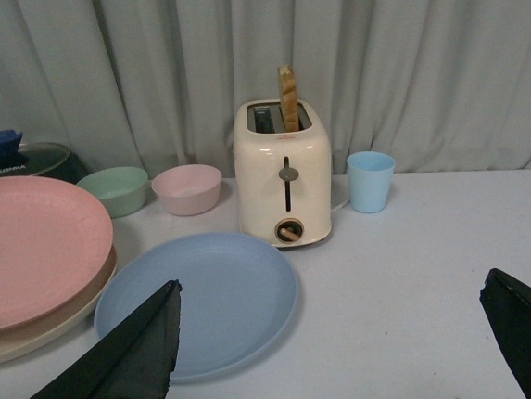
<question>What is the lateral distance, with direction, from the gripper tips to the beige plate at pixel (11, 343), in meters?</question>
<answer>Around 0.286 m to the left.</answer>
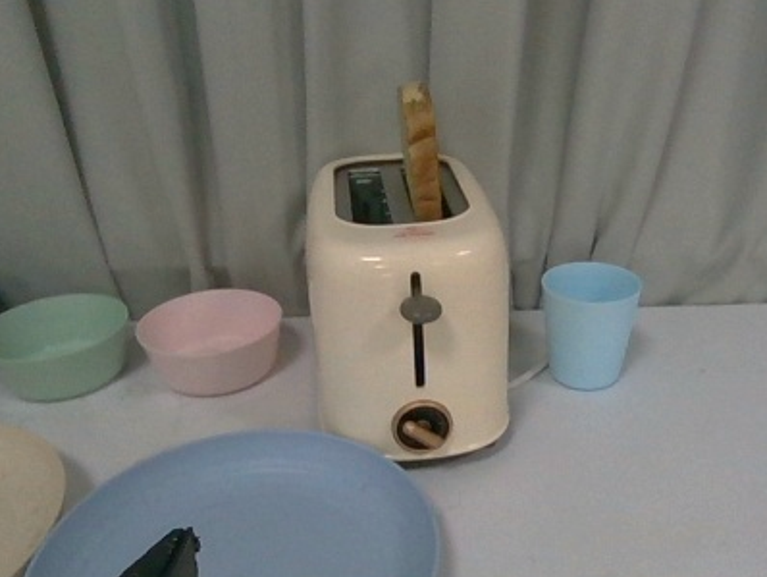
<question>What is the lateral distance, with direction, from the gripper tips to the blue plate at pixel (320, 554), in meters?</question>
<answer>Around 0.066 m to the left.</answer>
